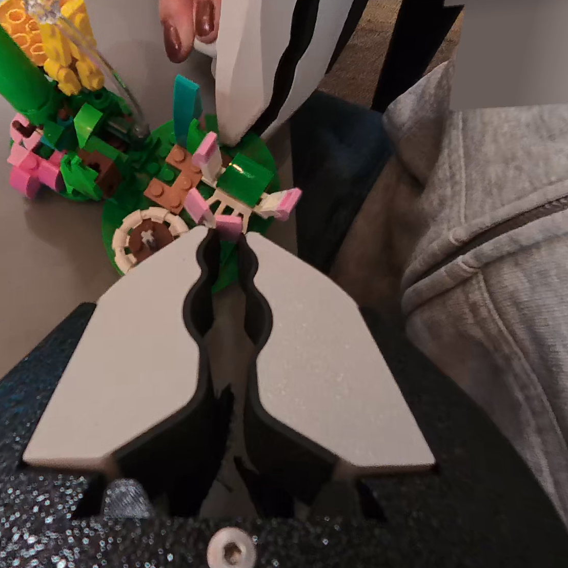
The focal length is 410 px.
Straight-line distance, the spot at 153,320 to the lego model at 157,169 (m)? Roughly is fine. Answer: About 0.08 m apart.
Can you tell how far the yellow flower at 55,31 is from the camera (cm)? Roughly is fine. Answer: It's 11 cm away.
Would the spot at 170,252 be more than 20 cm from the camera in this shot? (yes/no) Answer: no
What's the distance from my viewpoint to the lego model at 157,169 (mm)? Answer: Estimated at 151 mm.
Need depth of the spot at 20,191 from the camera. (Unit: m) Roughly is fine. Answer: 0.15 m.
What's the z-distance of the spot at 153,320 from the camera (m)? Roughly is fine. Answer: It's about 0.09 m away.
